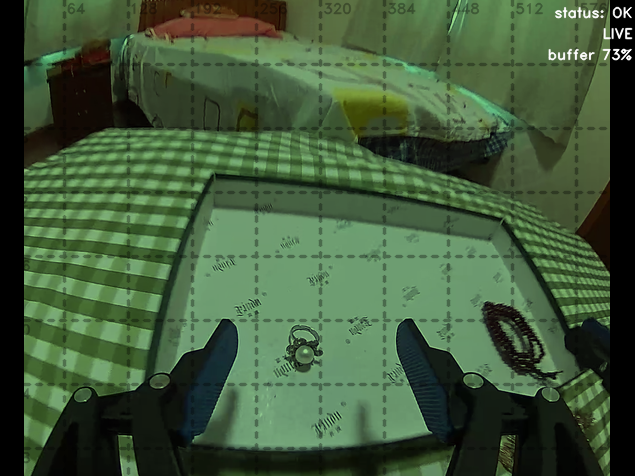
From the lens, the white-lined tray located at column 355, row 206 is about 27 centimeters away.
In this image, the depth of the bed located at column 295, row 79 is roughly 47 centimeters.
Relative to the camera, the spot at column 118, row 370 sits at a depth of 13 centimeters.
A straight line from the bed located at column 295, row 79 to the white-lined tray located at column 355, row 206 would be 34 centimeters long.
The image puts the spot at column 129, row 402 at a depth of 6 centimeters.
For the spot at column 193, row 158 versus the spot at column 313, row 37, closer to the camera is the spot at column 193, row 158.
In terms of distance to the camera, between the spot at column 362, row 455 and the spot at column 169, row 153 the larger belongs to the spot at column 169, row 153.
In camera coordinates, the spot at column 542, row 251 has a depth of 34 centimeters.
